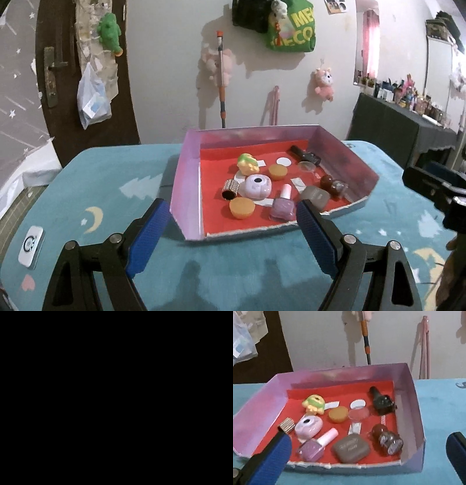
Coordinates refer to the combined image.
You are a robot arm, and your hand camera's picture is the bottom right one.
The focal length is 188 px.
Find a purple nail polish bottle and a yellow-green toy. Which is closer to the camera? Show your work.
Purple nail polish bottle: pixel (314, 447), depth ≈ 26.3 cm
Yellow-green toy: pixel (314, 404), depth ≈ 35.5 cm
Depths: 26.3 < 35.5
Answer: purple nail polish bottle
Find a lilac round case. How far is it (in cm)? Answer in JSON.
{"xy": [308, 428], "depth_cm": 30.3}
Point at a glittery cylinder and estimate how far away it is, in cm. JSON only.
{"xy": [286, 424], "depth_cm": 31.8}
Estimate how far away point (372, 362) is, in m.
1.348
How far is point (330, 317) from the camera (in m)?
1.236
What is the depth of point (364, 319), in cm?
107.3
